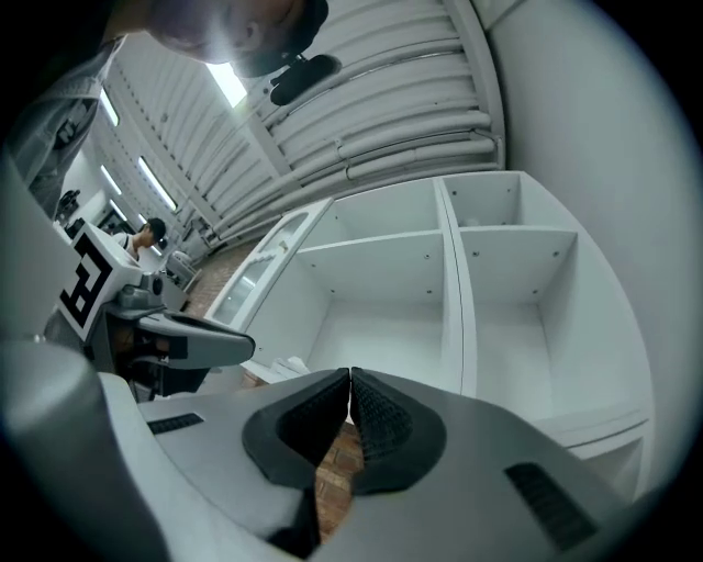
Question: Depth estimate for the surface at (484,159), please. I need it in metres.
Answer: 0.742

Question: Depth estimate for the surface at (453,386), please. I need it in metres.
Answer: 0.140

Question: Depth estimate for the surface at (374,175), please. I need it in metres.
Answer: 1.075

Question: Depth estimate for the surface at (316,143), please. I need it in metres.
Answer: 1.273

